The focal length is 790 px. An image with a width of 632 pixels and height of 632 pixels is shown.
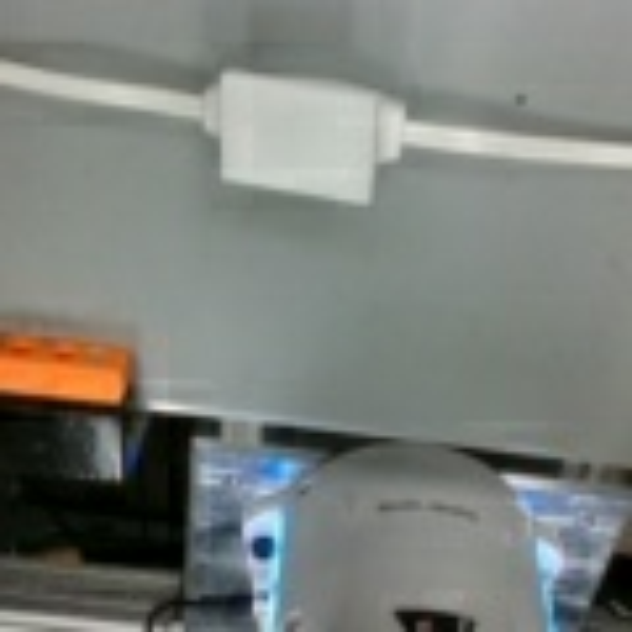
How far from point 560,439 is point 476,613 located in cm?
11.0

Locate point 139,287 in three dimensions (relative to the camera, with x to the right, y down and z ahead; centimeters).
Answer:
(-7.0, -1.9, 27.6)

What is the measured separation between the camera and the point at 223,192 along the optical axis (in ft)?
0.842

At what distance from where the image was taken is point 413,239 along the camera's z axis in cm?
26.3

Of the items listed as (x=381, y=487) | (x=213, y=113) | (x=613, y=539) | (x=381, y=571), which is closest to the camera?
(x=213, y=113)

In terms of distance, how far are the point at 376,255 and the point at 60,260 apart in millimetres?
107

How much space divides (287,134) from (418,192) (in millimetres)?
54

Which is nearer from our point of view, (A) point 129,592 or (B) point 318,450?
(B) point 318,450

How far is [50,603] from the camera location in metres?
0.575

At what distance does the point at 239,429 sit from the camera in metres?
0.446

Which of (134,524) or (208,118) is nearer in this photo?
(208,118)

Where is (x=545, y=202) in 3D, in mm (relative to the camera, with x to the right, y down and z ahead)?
(65, -44, 255)

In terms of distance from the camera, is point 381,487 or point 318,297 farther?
point 381,487

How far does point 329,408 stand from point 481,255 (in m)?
0.082

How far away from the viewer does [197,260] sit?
27.0 centimetres

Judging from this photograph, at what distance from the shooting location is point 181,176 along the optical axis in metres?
0.255

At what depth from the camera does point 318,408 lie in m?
0.301

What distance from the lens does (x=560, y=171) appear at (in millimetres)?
249

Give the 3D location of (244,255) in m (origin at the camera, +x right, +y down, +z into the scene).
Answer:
(-0.033, -0.029, 0.268)

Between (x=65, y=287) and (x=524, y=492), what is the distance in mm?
289

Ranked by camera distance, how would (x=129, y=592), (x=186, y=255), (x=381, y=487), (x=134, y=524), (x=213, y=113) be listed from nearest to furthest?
(x=213, y=113) < (x=186, y=255) < (x=381, y=487) < (x=129, y=592) < (x=134, y=524)

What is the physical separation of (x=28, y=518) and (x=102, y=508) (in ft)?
0.481

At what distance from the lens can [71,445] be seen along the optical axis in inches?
11.64
